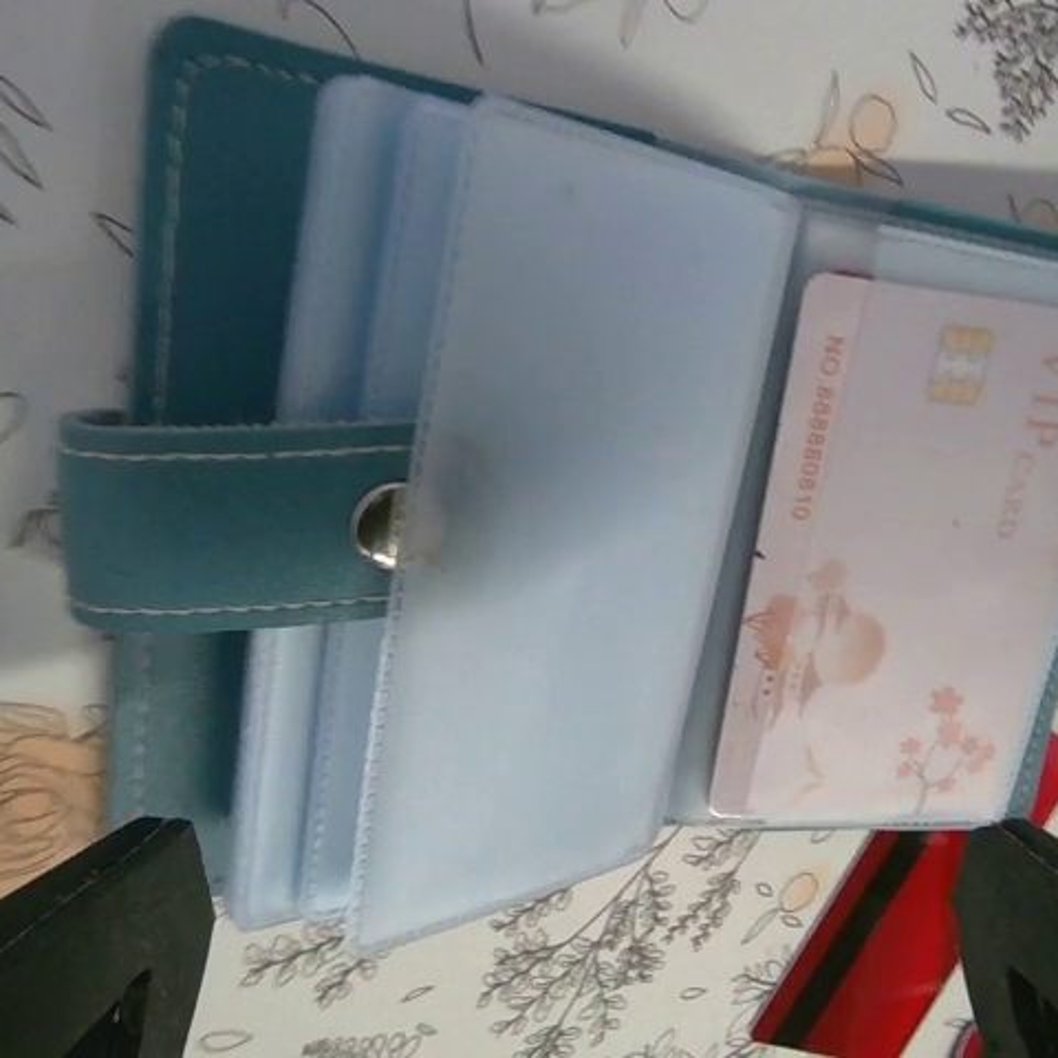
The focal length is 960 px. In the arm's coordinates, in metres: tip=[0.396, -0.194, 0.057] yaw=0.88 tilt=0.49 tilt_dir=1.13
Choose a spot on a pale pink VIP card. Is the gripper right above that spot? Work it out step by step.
Pale pink VIP card: at (937, 452)
Where the gripper would land: (493, 756)
Error right in the image ~ 0.077 m
Error up in the image ~ 0.026 m
Image right, in the arm's axes = (cos(yaw), sin(yaw)) = (cos(0.88), sin(0.88)) = (0.637, 0.771)
Image up, in the arm's axes = (-sin(yaw), cos(yaw)) = (-0.771, 0.637)
Move = error right * image right + error up * image up = 0.077 * (0.637, 0.771) + 0.026 * (-0.771, 0.637) = (0.029, 0.076) m
New position = tip + move = (0.396, -0.194) + (0.029, 0.076) = (0.425, -0.118) m
Length of the move = sqrt(0.029**2 + 0.076**2) = 0.081 m
Lined up (within 0.02 m)? 0.081 >= 0.02, so no
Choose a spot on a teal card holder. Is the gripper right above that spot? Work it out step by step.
Teal card holder: at (217, 479)
Where the gripper would land: (493, 756)
Error right in the image ~ -0.028 m
Error up in the image ~ 0.038 m
Image right, in the arm's axes = (cos(yaw), sin(yaw)) = (cos(0.88), sin(0.88)) = (0.637, 0.771)
Image up, in the arm's axes = (-sin(yaw), cos(yaw)) = (-0.771, 0.637)
Move = error right * image right + error up * image up = -0.028 * (0.637, 0.771) + 0.038 * (-0.771, 0.637) = (-0.047, 0.003) m
New position = tip + move = (0.396, -0.194) + (-0.047, 0.003) = (0.349, -0.191) m
Length of the move = sqrt((-0.047)**2 + 0.003**2) = 0.047 m
Lined up (within 0.02 m)? 0.047 >= 0.02, so no
